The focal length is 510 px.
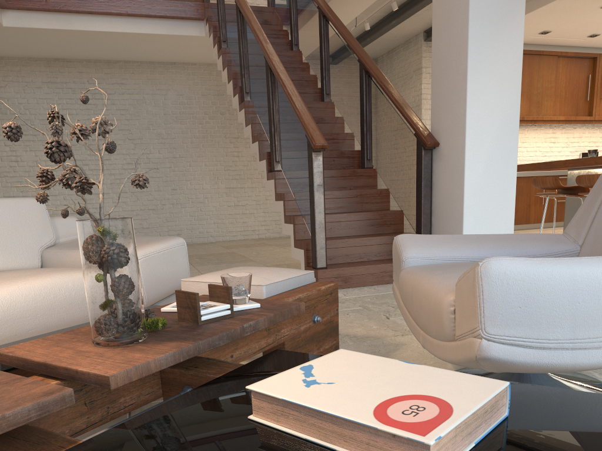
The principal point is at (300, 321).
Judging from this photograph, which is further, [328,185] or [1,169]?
[1,169]

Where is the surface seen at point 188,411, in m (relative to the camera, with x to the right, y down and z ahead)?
(-0.19, 0.15, 0.87)

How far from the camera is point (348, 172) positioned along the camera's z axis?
4740 millimetres

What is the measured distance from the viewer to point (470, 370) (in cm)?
191

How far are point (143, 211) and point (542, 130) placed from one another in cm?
689

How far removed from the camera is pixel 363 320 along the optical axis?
287cm

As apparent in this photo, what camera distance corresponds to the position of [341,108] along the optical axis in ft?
17.3

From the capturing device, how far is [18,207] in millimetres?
2623

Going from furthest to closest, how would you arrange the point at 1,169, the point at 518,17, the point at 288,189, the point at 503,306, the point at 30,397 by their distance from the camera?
the point at 1,169 → the point at 288,189 → the point at 518,17 → the point at 503,306 → the point at 30,397

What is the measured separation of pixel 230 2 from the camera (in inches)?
218

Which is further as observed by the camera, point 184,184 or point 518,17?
point 184,184

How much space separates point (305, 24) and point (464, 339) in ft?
19.2

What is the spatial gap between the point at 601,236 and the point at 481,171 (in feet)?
6.67

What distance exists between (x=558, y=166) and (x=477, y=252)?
366 cm

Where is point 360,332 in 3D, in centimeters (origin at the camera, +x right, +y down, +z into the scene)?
(31, 6, 264)

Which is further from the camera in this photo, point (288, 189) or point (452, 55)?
point (288, 189)

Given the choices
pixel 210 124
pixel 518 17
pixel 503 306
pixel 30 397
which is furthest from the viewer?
pixel 210 124

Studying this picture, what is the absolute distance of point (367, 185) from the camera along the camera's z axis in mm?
4826

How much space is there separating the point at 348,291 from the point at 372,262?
470 mm

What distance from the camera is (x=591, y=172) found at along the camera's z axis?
5039 mm

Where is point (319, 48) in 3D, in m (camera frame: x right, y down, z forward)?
(0.20, -3.01, 5.65)

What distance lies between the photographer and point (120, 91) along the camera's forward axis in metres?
7.99

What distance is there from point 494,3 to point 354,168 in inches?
74.1
